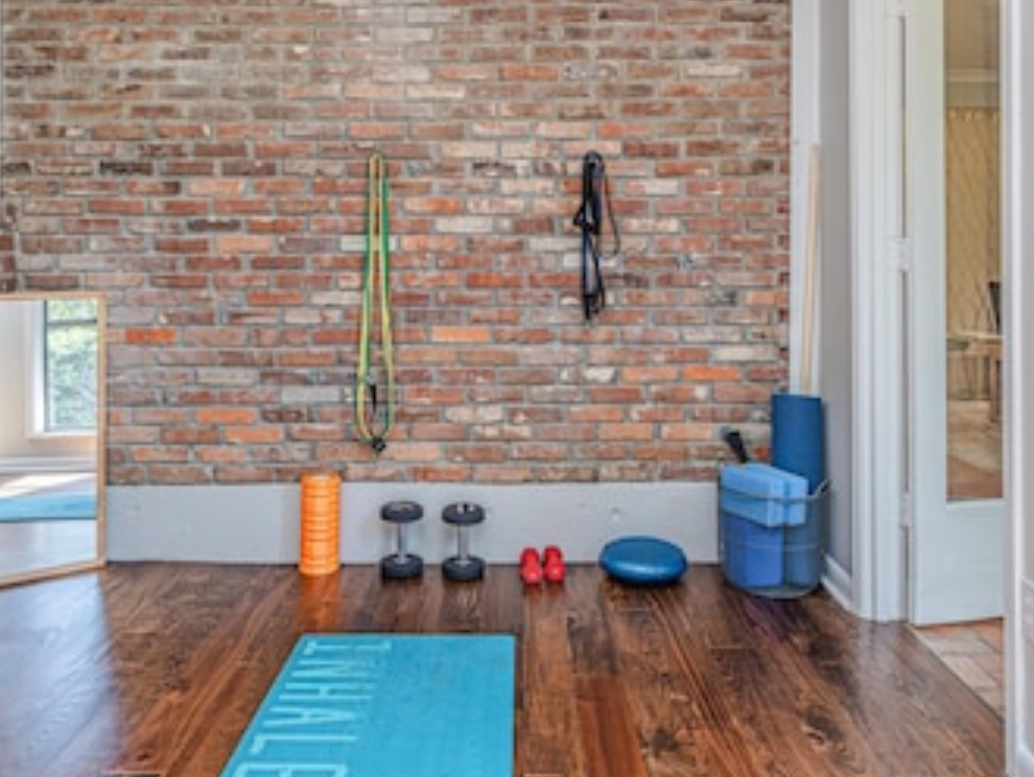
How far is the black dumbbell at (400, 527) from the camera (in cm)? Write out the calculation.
Edge pixels: (402, 499), (401, 582)
Physical size ≈ 31.1 cm
Apparent size = √((402 − 401)² + (582 − 499)²) = 83 px
Focal length ≈ 970 px
Distance from the camera = focal length × physical size / apparent size = 970 × 31.1 / 83 = 363.5 cm
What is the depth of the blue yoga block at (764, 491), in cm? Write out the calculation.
Edge pixels: (717, 479), (807, 509)
Physical size ≈ 33.9 cm
Apparent size = √((807 − 717)² + (509 − 479)²) = 95 px
Distance from the camera = focal length × physical size / apparent size = 970 × 33.9 / 95 = 346.1 cm
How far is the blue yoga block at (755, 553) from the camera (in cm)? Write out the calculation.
Edge pixels: (752, 520), (752, 591)
Physical size ≈ 25.7 cm
Apparent size = 591 − 520 = 71 px
Distance from the camera = focal length × physical size / apparent size = 970 × 25.7 / 71 = 351.1 cm
